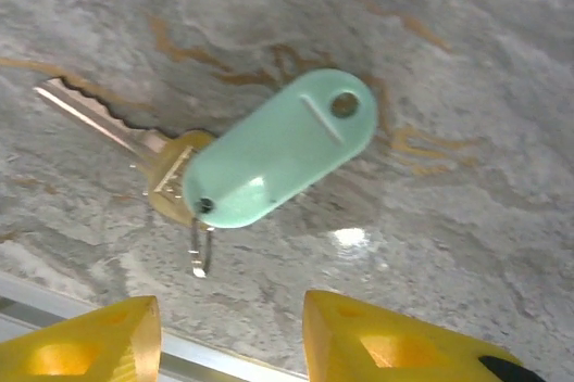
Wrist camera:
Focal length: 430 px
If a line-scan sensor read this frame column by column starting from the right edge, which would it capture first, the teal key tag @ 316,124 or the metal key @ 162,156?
the teal key tag
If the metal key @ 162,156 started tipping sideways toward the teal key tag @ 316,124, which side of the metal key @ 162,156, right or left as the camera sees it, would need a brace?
right
